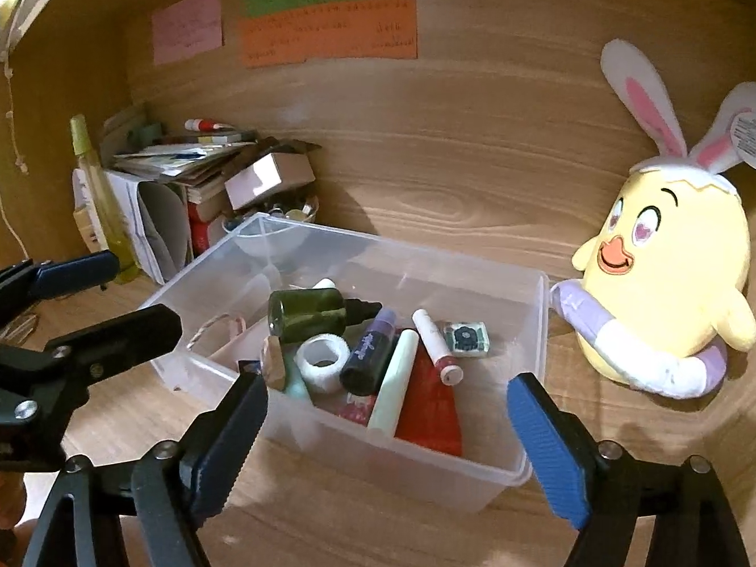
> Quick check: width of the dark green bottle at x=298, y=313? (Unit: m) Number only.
0.034
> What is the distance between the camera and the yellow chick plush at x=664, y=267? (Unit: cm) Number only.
16.8
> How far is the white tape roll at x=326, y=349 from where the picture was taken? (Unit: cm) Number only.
24.8
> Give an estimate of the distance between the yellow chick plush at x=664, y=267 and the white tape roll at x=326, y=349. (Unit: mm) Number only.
238
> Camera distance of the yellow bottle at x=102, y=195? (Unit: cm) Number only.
29.5
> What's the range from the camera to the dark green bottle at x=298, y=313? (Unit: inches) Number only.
9.8
